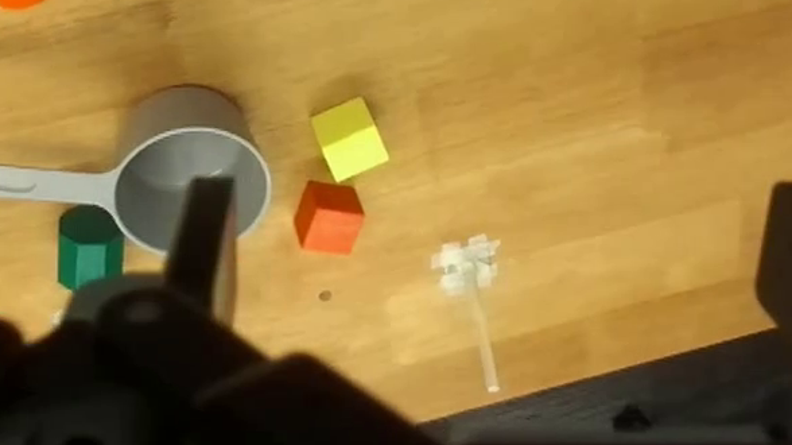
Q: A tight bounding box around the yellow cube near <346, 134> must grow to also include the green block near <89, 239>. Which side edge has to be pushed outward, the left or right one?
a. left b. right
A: a. left
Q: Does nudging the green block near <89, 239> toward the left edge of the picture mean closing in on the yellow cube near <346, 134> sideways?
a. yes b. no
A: b. no
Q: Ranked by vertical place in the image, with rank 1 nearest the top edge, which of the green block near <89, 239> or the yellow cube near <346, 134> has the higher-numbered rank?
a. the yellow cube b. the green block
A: b. the green block
